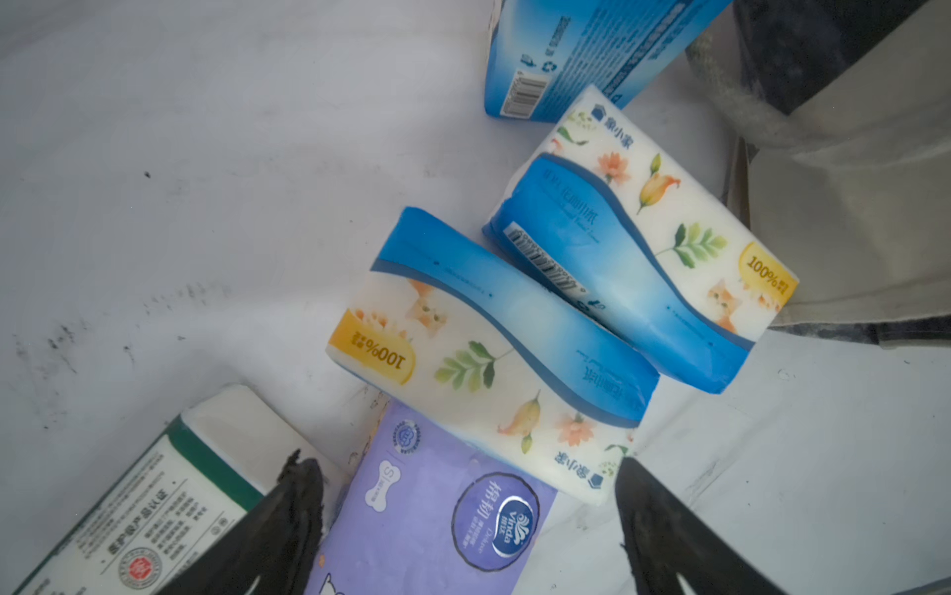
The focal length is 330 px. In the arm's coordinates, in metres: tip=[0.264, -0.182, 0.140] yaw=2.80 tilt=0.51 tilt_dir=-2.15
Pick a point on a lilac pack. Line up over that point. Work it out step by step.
Lilac pack: pixel (437, 514)
Spot straight below the gripper: (458, 427)
Gap right in the picture ≈ -0.008 m
Gap up in the picture ≈ -0.051 m
Picture right, in the arm's axes = (cos(yaw), sin(yaw)) = (cos(2.80), sin(2.80)) = (-0.942, 0.335)
Picture up, in the arm's axes = (-sin(yaw), cos(yaw)) = (-0.335, -0.942)
Move = gap right · picture right + gap up · picture up = -0.008 · (-0.942, 0.335) + (-0.051) · (-0.335, -0.942) = (0.025, 0.045) m
Goal = tip + move = (0.264, -0.182) + (0.025, 0.045) = (0.289, -0.137) m
Length of the move = √(0.025² + 0.045²) = 0.051 m
Lined up before the move (within 0.02 m)? 0.051 ≥ 0.02, so no
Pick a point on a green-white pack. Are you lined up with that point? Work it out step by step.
Green-white pack: pixel (154, 504)
Spot straight below the gripper: (458, 427)
Gap right in the picture ≈ -0.136 m
Gap up in the picture ≈ -0.038 m
Picture right, in the arm's axes = (cos(yaw), sin(yaw)) = (cos(2.80), sin(2.80)) = (-0.942, 0.335)
Picture up, in the arm's axes = (-sin(yaw), cos(yaw)) = (-0.335, -0.942)
Move = gap right · picture right + gap up · picture up = -0.136 · (-0.942, 0.335) + (-0.038) · (-0.335, -0.942) = (0.141, -0.010) m
Goal = tip + move = (0.264, -0.182) + (0.141, -0.010) = (0.405, -0.192) m
Length of the move = √(0.141² + (-0.010)²) = 0.141 m
Lined up (within 0.02 m)? 0.141 ≥ 0.02, so no
